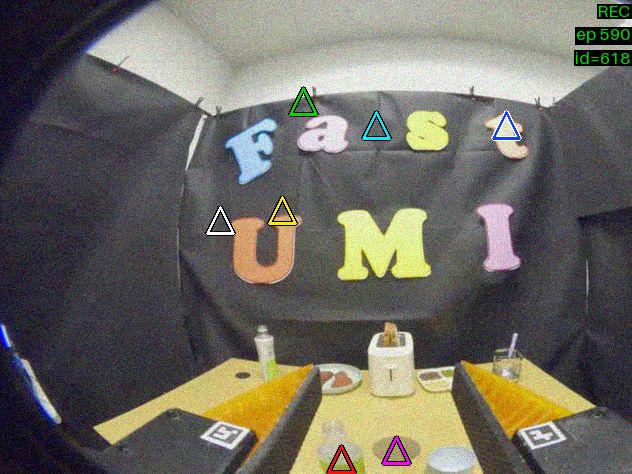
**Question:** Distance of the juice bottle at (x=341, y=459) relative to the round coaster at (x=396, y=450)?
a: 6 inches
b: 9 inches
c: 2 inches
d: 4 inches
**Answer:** b

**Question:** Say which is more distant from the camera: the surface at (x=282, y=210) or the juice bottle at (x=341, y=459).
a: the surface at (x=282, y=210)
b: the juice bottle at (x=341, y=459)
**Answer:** a

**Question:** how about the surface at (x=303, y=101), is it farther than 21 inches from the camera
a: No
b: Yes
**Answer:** b

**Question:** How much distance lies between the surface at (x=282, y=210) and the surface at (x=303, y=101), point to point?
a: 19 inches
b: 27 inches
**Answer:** b

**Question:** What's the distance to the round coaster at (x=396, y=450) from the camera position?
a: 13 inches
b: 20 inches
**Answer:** a

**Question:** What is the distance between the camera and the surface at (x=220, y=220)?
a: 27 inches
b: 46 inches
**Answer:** b

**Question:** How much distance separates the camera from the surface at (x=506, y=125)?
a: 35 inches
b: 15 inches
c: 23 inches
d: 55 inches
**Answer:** a

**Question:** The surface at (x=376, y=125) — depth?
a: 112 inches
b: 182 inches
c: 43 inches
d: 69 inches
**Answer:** c

